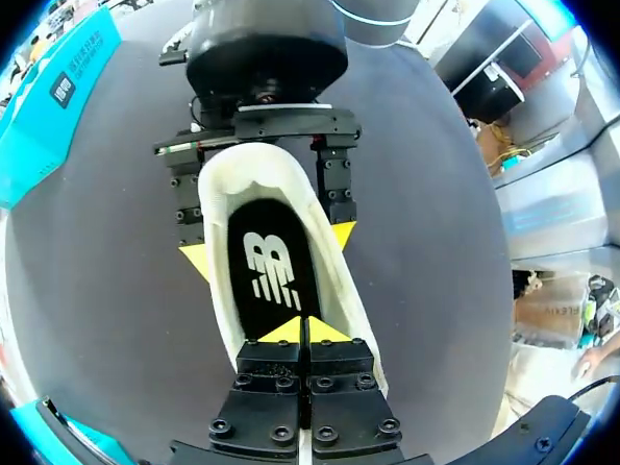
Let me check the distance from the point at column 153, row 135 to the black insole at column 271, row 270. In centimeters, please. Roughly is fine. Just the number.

21

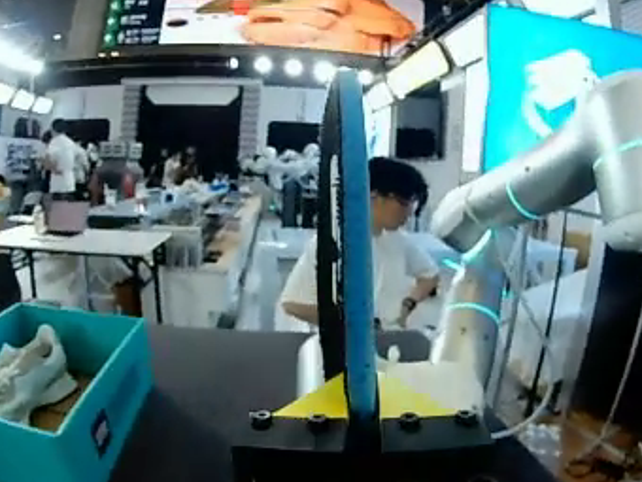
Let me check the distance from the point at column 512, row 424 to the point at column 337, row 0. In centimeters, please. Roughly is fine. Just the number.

619

